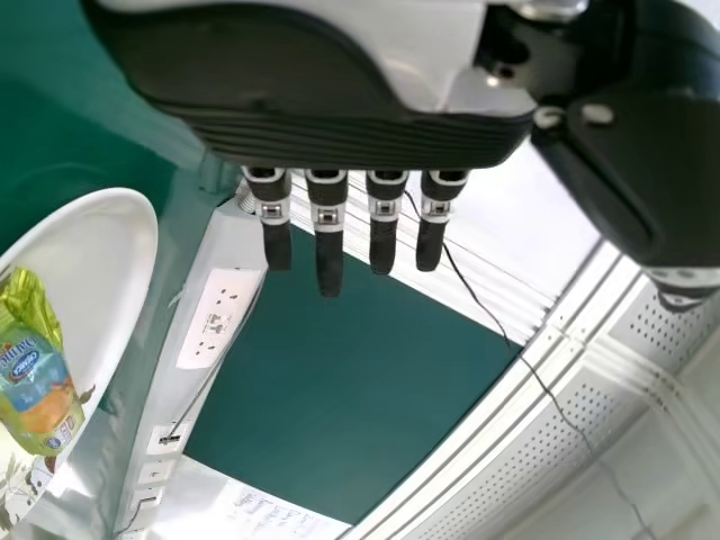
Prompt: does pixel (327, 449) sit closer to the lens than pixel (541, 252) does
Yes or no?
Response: no

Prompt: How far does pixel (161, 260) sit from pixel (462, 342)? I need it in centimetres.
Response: 45.5cm

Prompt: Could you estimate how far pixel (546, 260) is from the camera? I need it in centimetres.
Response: 62.7cm

